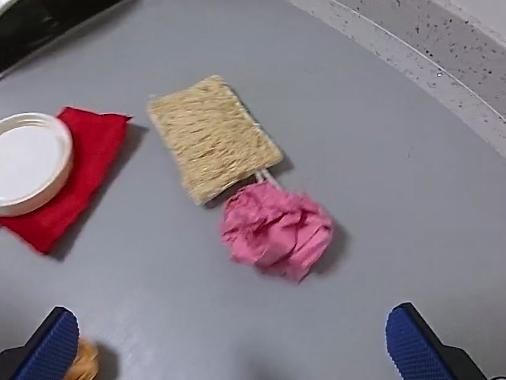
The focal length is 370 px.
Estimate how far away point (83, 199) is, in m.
0.257
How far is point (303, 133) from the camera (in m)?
0.266
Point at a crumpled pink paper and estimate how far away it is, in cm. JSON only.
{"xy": [279, 232], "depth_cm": 20.3}
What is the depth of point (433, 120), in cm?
25.7
